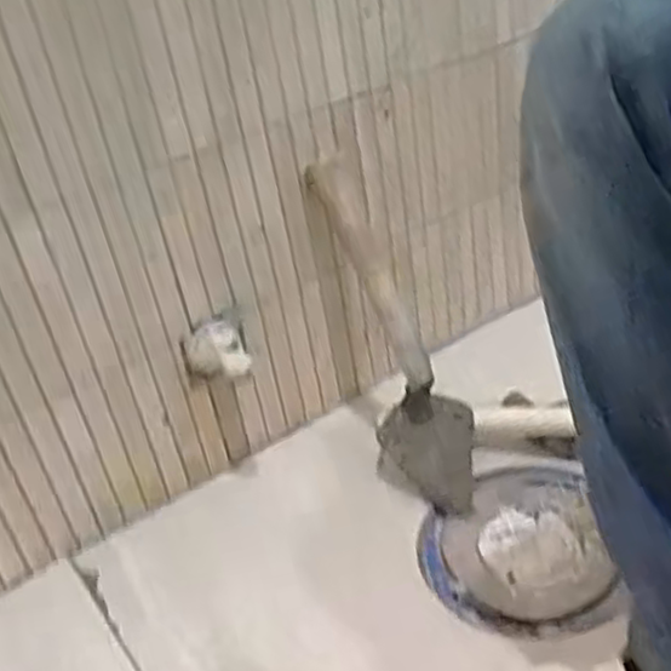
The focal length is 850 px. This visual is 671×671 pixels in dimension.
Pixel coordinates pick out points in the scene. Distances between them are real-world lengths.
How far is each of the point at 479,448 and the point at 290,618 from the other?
24.0 centimetres

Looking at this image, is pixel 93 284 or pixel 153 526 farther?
pixel 153 526

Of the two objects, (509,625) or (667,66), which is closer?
(667,66)

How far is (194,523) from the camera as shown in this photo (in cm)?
77.8

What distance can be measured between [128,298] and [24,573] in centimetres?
26.3

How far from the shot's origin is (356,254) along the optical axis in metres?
0.812

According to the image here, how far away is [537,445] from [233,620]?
32.1 centimetres

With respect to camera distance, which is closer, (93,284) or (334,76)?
(93,284)

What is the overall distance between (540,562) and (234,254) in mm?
372

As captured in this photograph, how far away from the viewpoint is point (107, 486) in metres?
0.778

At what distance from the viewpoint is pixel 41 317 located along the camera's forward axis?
2.258 ft

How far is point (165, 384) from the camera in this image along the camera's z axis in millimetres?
768

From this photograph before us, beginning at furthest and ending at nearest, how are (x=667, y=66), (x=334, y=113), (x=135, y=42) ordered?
(x=334, y=113), (x=135, y=42), (x=667, y=66)

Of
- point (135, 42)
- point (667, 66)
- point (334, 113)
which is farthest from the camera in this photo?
point (334, 113)

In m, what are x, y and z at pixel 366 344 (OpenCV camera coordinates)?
(0.032, 0.010, 0.864)

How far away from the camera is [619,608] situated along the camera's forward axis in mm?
648

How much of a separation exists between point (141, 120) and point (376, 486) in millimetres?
389

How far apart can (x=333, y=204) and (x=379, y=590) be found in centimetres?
34.0

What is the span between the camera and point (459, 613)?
67.5cm

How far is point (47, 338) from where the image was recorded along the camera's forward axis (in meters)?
0.696

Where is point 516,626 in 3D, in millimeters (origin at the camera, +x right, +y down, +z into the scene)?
(142, 228, 653)

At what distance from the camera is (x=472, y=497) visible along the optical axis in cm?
76.2

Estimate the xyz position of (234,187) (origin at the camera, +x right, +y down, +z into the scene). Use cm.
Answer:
(-8.4, -12.5, 72.9)
